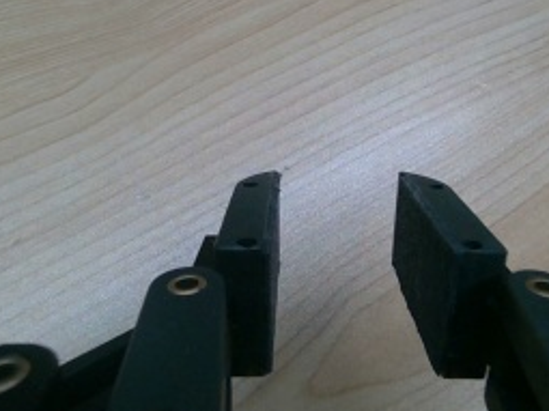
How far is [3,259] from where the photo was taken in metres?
0.14

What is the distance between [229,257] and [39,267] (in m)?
0.09

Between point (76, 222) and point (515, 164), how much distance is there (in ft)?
0.47

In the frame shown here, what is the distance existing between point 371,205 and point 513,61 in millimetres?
88

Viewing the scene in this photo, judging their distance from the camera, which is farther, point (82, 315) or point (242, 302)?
point (82, 315)

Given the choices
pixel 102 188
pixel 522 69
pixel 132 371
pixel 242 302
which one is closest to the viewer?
pixel 132 371

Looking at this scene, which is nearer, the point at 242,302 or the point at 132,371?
the point at 132,371

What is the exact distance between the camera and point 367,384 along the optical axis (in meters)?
0.12

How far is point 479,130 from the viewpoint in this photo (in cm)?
16.0

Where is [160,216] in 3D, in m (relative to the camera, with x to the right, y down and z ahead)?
(-0.035, 0.003, 0.145)

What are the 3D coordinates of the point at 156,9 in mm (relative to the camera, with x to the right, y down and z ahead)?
(-48, -79, 186)

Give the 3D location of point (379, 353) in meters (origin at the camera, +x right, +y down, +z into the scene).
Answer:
(0.028, 0.040, 0.126)

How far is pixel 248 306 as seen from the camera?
79 millimetres

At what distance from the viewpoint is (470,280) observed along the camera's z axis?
0.241 ft

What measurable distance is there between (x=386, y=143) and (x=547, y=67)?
0.250ft

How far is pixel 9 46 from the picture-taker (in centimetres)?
17.7

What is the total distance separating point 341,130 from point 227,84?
45 mm

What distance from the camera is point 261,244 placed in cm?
7.7

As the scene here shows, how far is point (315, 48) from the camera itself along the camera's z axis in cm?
17.7

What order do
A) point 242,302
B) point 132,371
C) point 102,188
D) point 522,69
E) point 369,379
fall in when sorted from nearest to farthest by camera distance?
point 132,371, point 242,302, point 369,379, point 102,188, point 522,69

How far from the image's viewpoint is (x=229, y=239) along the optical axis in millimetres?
78

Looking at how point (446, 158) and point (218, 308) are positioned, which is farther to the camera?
point (446, 158)

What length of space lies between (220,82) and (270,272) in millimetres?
107
